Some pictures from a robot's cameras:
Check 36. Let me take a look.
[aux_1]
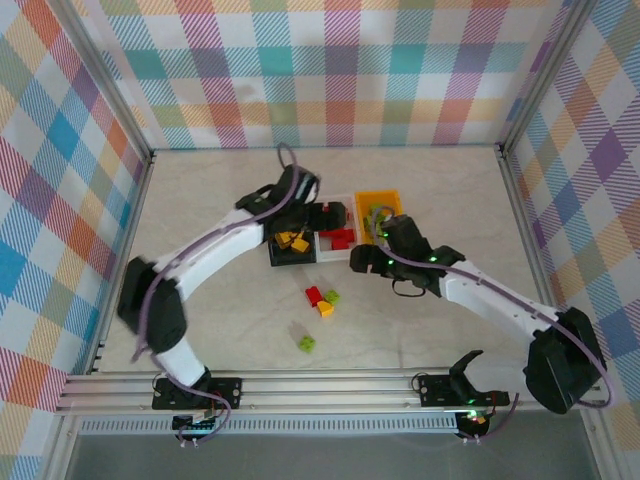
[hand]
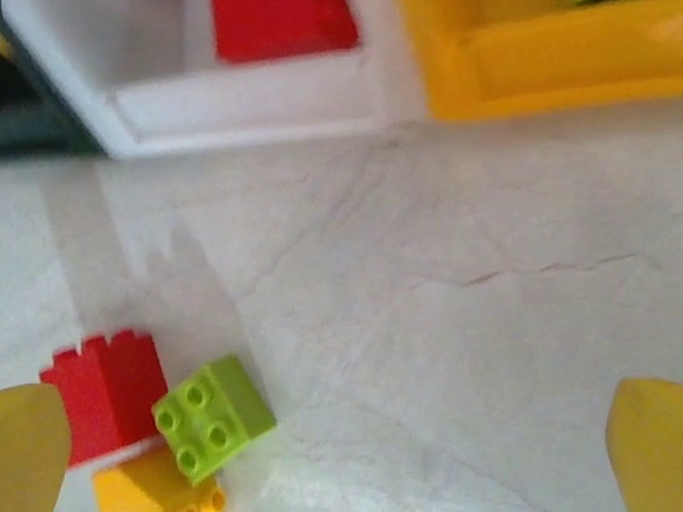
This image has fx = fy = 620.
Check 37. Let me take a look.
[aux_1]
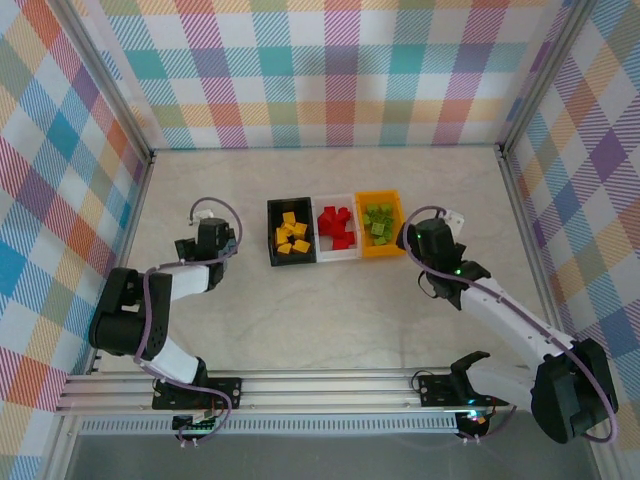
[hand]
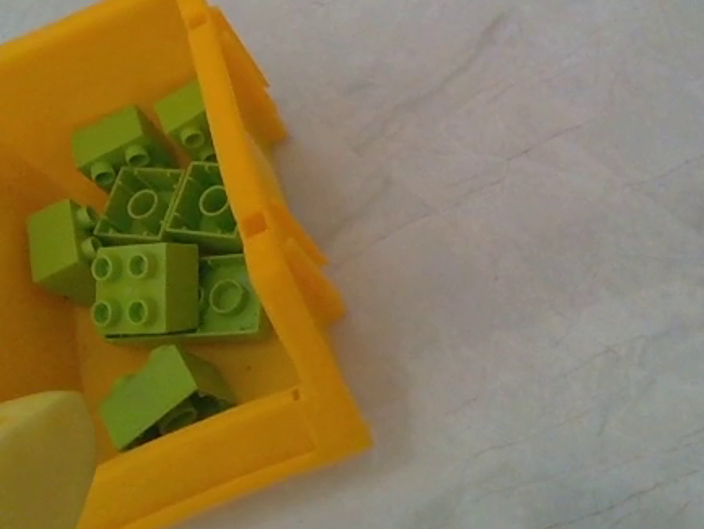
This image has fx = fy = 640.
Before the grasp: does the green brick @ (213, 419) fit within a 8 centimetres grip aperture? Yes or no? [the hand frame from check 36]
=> Yes
